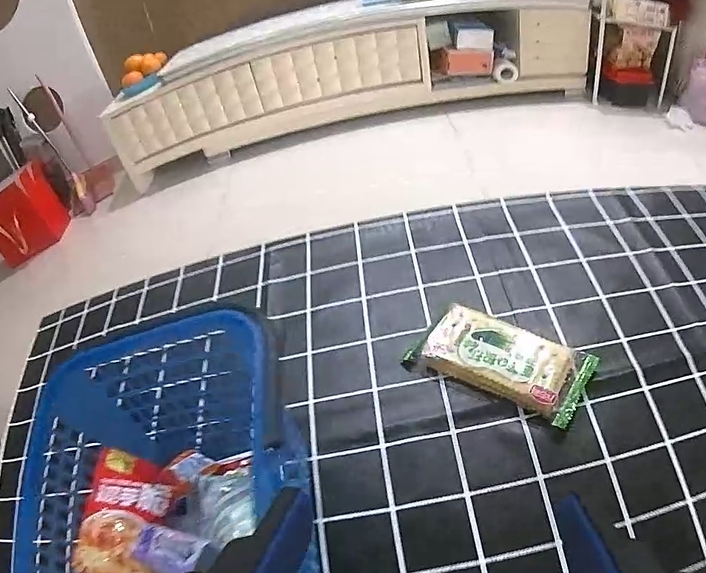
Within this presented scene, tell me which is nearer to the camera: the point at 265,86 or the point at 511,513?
the point at 511,513

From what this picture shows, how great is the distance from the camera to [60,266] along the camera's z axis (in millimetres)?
1487

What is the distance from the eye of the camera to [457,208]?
1.496 ft

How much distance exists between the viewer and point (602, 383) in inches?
11.48

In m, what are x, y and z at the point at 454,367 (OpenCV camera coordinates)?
(0.073, 0.058, 0.319)

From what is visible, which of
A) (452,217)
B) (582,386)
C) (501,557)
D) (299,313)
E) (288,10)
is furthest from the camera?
(288,10)

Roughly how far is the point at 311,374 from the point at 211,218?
1.119 meters

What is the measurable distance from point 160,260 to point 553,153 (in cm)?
120.7

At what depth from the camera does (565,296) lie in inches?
13.92

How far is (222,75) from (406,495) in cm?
145.9

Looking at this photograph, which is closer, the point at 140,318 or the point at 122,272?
the point at 140,318

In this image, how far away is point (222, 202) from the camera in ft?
4.607

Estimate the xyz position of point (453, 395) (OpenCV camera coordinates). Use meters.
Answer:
(0.073, 0.079, 0.316)

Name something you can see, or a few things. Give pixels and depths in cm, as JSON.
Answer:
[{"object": "black grid mat", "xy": [686, 293], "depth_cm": 32.7}]

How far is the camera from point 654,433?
0.837 ft

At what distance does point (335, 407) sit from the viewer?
0.331 metres

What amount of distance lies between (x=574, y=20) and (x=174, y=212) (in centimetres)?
149.3

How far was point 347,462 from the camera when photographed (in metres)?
0.300
